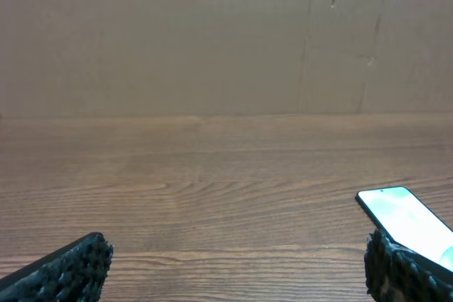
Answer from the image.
(1) From where this photo was taken, how far away is the phone in inches? Roughly is fine.
Solution: 13 in.
(2) hmm, the phone... left of my hand or right?
Solution: Right.
